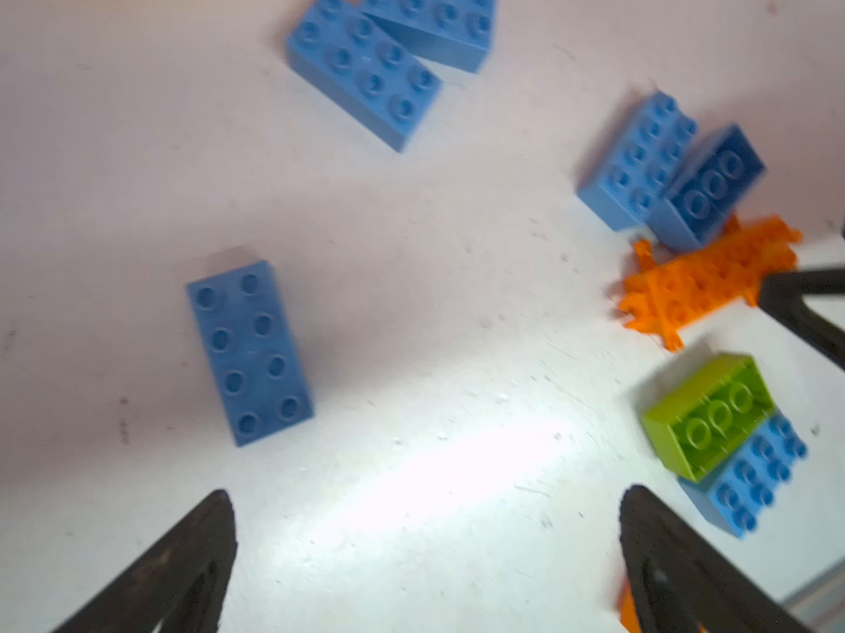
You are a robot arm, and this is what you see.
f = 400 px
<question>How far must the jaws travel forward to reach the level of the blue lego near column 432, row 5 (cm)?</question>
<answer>around 15.5 cm</answer>
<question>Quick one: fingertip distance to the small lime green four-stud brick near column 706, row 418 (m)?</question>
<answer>around 0.186 m</answer>
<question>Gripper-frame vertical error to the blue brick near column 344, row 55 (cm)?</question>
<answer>up: 9.4 cm</answer>
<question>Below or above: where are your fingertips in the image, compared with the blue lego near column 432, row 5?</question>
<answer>below</answer>
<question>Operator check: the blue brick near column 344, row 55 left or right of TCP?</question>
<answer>left</answer>
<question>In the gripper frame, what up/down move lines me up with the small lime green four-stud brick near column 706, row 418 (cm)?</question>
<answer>down: 6.2 cm</answer>
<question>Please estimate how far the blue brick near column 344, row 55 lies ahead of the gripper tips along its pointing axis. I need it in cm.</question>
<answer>around 13.3 cm</answer>
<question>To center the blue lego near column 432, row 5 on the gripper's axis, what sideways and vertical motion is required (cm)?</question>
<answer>right: 0.5 cm, up: 11.4 cm</answer>
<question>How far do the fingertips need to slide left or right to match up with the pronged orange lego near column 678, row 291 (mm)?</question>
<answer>right: 134 mm</answer>
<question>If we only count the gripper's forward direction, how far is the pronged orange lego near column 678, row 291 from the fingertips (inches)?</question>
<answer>around 4.8 in</answer>
